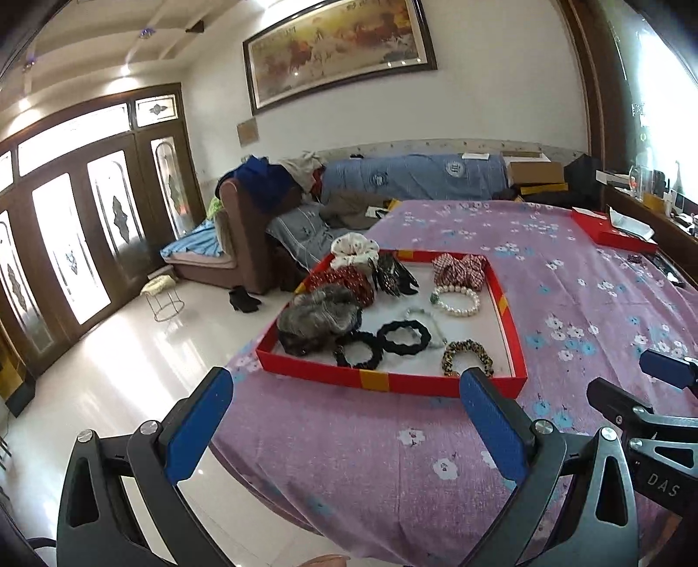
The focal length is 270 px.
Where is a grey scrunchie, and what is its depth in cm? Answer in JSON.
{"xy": [320, 321], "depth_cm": 24.5}
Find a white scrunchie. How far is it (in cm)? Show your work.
Location: (354, 247)
Edge pixels: (330, 250), (378, 251)
Size in the image = √((378 − 330)² + (251 − 250)²) = 48 px
True size ≈ 7.7 cm
Depth = focal length × true size / size in the image = 270 × 7.7 / 48 = 43.3 cm
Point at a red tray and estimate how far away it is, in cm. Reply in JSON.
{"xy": [392, 384], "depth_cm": 22.2}
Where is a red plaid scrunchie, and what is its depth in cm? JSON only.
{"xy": [460, 268], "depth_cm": 36.2}
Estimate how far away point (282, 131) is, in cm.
230.3
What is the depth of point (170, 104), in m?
2.39
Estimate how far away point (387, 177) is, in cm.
183.7
